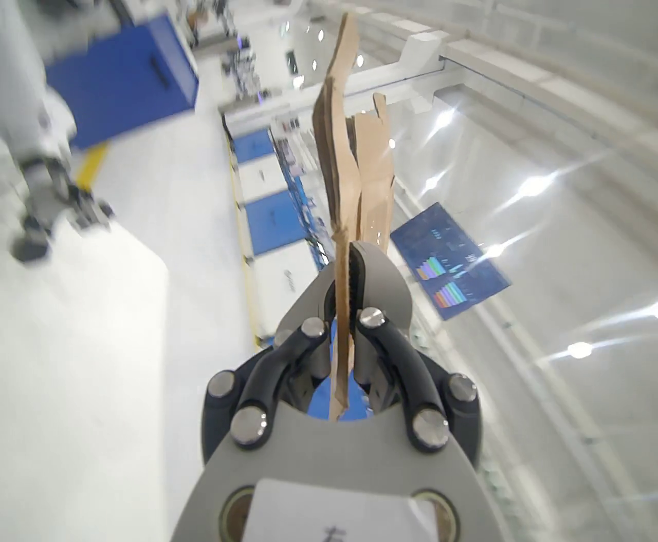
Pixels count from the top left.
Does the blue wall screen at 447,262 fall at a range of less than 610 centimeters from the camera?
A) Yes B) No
A
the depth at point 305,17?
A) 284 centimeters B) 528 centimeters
B
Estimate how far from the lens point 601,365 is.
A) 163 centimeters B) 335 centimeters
B
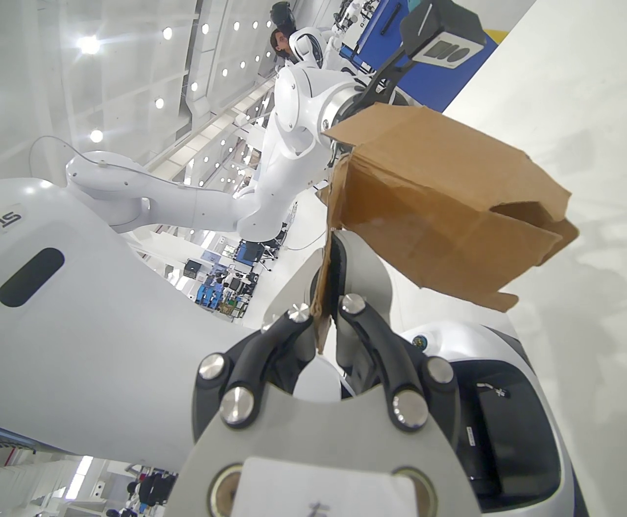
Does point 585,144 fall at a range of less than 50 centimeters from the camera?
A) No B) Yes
B
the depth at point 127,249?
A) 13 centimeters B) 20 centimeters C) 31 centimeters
C
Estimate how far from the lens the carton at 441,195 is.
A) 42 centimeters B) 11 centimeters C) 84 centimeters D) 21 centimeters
B
